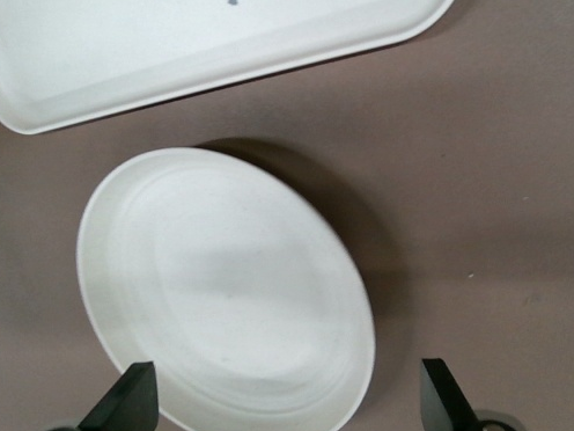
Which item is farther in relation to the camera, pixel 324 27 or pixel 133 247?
pixel 133 247

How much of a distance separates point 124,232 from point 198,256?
0.171ft

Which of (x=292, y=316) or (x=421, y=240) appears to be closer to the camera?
(x=421, y=240)

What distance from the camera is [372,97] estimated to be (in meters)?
0.209

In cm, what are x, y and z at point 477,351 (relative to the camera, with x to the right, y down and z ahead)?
(10.0, 7.2, 23.0)

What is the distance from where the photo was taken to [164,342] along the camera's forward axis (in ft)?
1.057

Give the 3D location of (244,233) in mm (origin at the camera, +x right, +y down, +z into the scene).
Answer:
(-24, 10, 264)

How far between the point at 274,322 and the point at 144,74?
0.536ft

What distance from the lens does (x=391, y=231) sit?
0.228 metres

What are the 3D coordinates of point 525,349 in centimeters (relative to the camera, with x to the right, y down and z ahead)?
(12.0, 6.8, 21.8)

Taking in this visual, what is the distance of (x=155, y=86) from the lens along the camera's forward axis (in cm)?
25.3

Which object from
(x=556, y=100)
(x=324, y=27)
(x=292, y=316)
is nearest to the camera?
(x=556, y=100)

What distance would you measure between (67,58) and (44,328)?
0.229 m

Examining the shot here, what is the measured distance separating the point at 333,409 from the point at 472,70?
0.640 feet

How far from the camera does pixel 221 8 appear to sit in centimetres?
22.1

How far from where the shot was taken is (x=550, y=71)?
17.4 cm

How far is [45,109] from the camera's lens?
0.969 feet

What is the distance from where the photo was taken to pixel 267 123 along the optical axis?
237 mm

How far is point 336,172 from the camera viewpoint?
230 mm

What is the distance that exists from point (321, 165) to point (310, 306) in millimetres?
84

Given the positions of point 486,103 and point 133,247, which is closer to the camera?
point 486,103

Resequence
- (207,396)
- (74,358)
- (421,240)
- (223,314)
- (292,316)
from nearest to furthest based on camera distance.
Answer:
(421,240), (292,316), (223,314), (207,396), (74,358)

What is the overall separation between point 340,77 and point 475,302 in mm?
131
